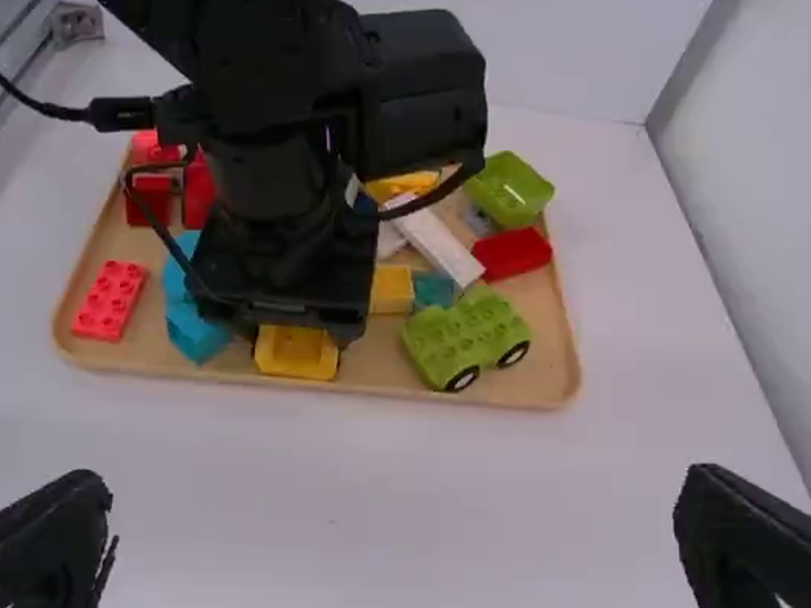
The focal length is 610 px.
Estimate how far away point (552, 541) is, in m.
0.381
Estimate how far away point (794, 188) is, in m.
0.520
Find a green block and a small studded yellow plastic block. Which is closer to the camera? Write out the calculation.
Green block: pixel (507, 189), depth ≈ 54.0 cm
Small studded yellow plastic block: pixel (286, 350), depth ≈ 40.9 cm
Depths: 40.9 < 54.0
Closer: small studded yellow plastic block
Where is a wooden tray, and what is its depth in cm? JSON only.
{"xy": [541, 381], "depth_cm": 45.7}
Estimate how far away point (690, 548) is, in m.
0.091
